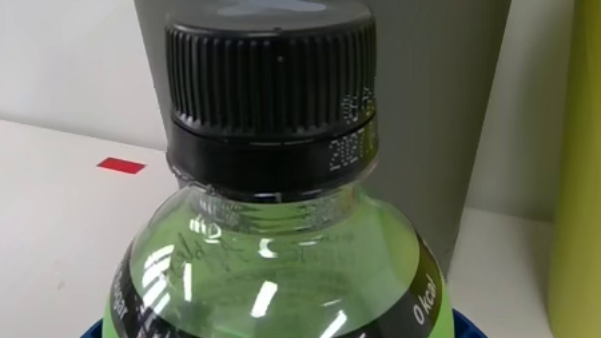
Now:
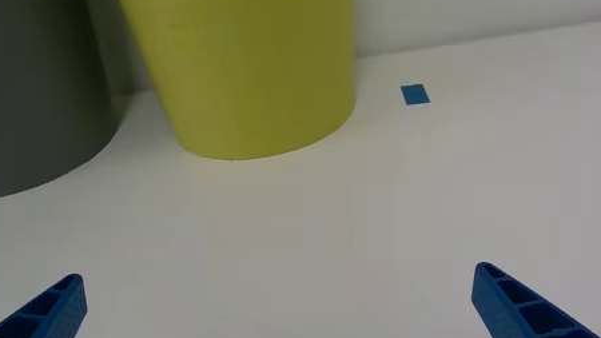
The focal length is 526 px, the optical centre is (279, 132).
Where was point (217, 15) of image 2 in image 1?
out of view
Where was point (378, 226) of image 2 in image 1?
out of view
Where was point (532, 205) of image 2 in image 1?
out of view
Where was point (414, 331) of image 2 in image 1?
out of view
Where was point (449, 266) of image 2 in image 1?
out of view
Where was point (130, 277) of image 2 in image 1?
out of view
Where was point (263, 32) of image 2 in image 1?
out of view
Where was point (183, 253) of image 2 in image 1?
out of view
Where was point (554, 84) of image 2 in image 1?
out of view
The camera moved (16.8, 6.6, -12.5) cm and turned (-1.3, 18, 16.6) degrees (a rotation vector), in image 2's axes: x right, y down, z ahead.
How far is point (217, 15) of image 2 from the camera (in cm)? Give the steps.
In image 1: out of view, so can't triangulate
Estimated depth ≈ 33.9 cm
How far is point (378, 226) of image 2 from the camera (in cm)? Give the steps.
In image 1: out of view, so can't triangulate
Estimated depth ≈ 30.4 cm
